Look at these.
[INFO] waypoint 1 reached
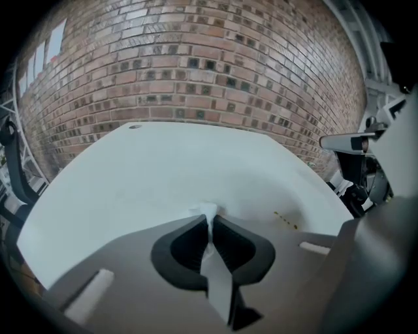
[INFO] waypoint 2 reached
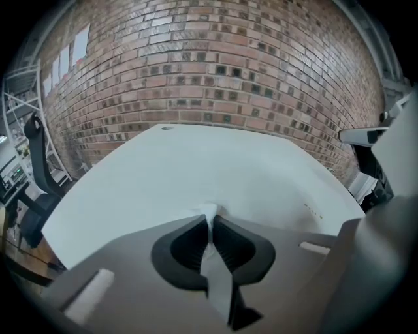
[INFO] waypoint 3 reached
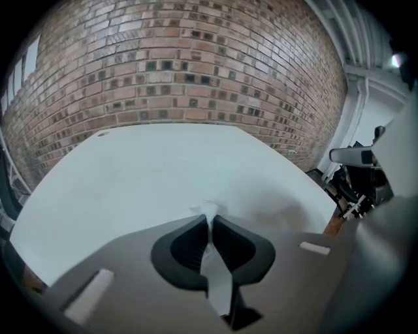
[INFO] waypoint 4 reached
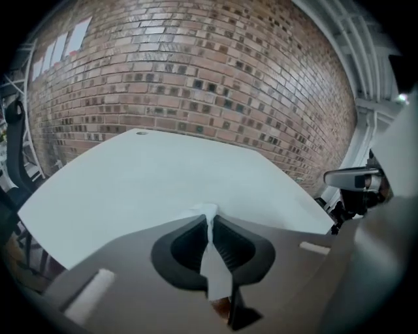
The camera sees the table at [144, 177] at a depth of 182 millimeters.
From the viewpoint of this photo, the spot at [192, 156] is 320 millimeters away.
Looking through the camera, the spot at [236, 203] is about 185 millimeters away.
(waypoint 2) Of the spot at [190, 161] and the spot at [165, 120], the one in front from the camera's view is the spot at [190, 161].
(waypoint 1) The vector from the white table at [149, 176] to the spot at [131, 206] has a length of 62 millimeters.
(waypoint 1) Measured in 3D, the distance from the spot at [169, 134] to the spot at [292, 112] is 776 millimeters.
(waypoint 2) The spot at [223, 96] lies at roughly 427 millimeters from the camera.
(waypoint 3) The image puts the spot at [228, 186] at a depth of 163 millimeters.
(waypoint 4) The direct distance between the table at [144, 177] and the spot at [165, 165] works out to 63 millimeters.
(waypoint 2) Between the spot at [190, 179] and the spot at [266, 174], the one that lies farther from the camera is the spot at [266, 174].
